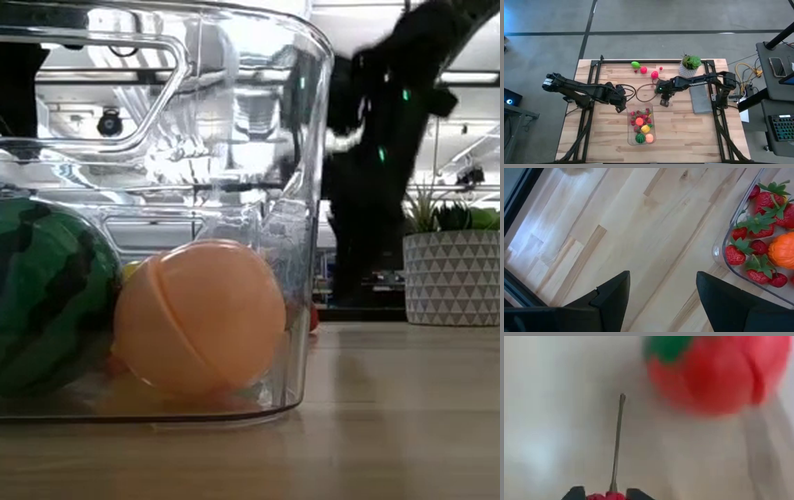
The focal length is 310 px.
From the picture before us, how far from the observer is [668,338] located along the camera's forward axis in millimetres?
104

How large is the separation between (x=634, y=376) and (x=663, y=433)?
2.6 centimetres

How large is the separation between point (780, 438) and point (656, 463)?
0.171ft

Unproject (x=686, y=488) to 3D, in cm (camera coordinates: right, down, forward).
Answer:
(1.5, 2.9, 13.4)

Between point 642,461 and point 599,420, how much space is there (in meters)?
0.024

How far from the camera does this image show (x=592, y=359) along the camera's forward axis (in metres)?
0.130

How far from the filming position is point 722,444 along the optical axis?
0.451 feet

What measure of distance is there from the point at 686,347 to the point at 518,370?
0.225 ft

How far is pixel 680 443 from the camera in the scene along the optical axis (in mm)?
135

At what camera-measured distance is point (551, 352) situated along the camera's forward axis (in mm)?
127

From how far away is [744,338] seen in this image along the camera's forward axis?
0.096m

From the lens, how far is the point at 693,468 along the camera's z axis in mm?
135

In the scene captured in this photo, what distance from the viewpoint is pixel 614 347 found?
13.2cm

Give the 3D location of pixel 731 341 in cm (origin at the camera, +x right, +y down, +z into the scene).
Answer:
(2.2, -2.1, 9.6)

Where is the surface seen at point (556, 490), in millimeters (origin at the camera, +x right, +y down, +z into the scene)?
(-38, 30, 125)

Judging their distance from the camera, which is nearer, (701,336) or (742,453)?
(701,336)

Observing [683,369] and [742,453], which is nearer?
[683,369]

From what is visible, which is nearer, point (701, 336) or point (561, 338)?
point (701, 336)

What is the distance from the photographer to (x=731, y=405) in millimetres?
114

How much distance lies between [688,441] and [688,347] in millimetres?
47
